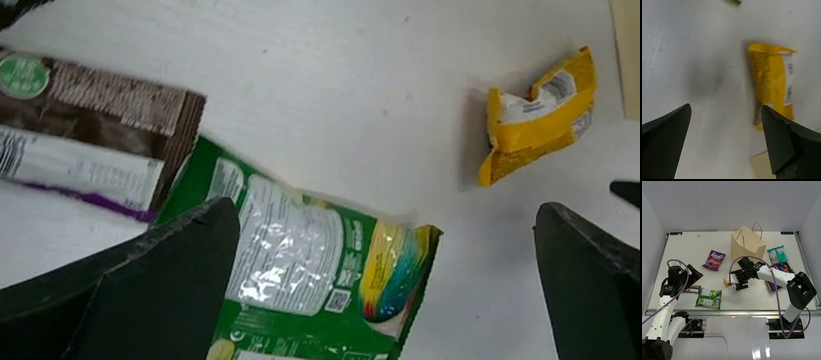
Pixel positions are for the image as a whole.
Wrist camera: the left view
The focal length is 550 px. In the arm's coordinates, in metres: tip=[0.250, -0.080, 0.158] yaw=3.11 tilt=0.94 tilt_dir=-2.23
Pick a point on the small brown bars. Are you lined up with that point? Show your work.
Small brown bars: at (81, 125)
Spot straight below the gripper: (221, 151)
Gap right in the picture ≈ -0.054 m
Gap up in the picture ≈ 0.015 m
Picture right, in the arm's axes = (cos(yaw), sin(yaw)) = (cos(3.11), sin(3.11)) = (-1.000, 0.032)
Picture up, in the arm's axes = (-sin(yaw), cos(yaw)) = (-0.032, -1.000)
Move = gap right × picture right + gap up × picture up = -0.054 × (-1.000, 0.032) + 0.015 × (-0.032, -1.000) = (0.054, -0.017) m
Goal = tip + move = (0.250, -0.080) + (0.054, -0.017) = (0.304, -0.097) m
Distance to move = √(0.054² + (-0.017)²) = 0.057 m
Lined up (within 0.02 m)? 0.057 ≥ 0.02, so no
